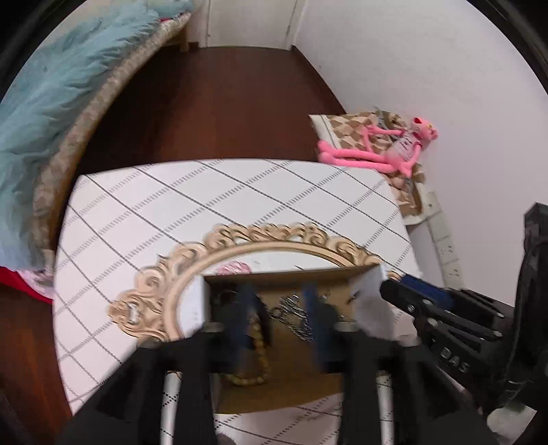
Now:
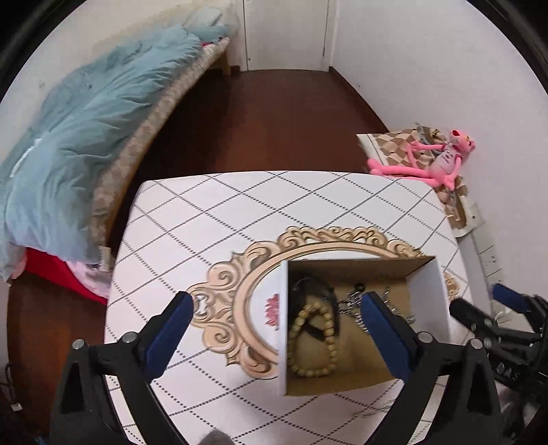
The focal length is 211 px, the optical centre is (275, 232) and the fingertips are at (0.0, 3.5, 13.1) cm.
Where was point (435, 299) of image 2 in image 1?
[378, 305]
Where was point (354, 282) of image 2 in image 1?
[288, 288]
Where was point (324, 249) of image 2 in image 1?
[256, 249]
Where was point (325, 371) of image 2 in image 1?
[260, 380]
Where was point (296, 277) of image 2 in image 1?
[219, 288]
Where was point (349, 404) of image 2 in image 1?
[289, 409]
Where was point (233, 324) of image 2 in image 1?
[164, 333]
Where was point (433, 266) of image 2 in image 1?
[377, 273]
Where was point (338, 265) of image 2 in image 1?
[262, 276]
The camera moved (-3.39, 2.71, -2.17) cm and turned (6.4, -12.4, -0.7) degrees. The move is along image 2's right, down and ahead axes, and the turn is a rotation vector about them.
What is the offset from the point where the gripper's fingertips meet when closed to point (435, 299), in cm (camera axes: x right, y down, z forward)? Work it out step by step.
Match in image 1: (378, 305)
Lens distortion: too large to triangulate
Depth by eye ≈ 17.7 cm
Right of the camera ≈ 18.0 cm
Down from the camera ≈ 7.5 cm
From the fingertips = (right, down, depth) − fingertips = (18.0, 7.5, 17.7) − (0.0, 3.5, 13.1) = (18.0, 4.0, 4.6) cm
Between the fingers? no
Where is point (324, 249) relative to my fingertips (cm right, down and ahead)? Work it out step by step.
Match in image 1: (256, 249)
Lens distortion: small
With the camera's turn undone = (256, 249) rotated by (-6.4, 12.4, 0.7) degrees = (302, 273)
Parallax in y = 273 − 249 = 24 px
Pixels from centre = 273 − 232 = 41 px
Depth = (focal length × move down − pixels from centre × move ahead) ÷ parallax = (211 × 2.71 − 41 × (-2.17)) ÷ 24 = (571.81 − (-88.97)) ÷ 24 = 660.78 ÷ 24 = 27.5 cm
Right of the camera ≈ 6.6 cm
Down from the camera ≈ 2.2 cm
From the fingertips = (right, down, depth) − fingertips = (6.6, 2.2, 27.5) − (0.0, 3.5, 13.1) = (6.6, -1.3, 14.4) cm
Between the fingers? no
